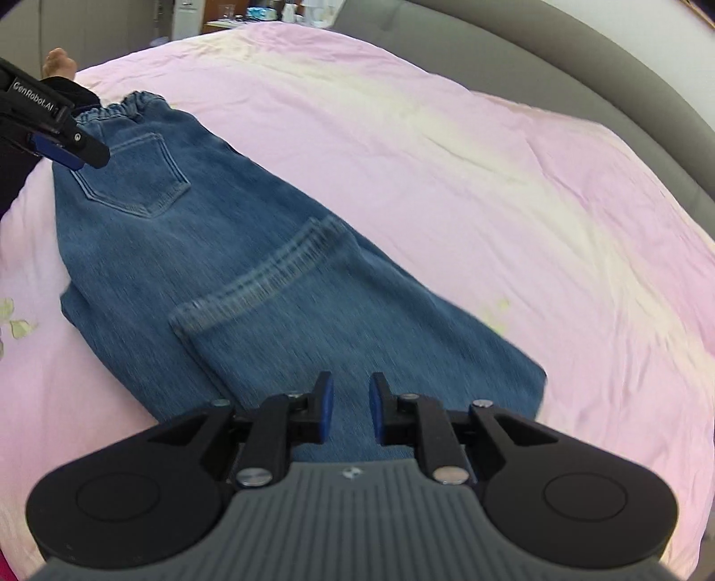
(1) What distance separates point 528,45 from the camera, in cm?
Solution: 74.2 cm.
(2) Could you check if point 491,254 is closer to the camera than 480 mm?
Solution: Yes.
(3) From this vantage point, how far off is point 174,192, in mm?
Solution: 288 mm.
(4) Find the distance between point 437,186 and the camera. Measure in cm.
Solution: 43.9 cm.
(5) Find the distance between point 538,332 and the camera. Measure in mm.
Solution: 326 mm.
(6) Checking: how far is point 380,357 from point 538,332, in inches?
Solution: 8.1 in.
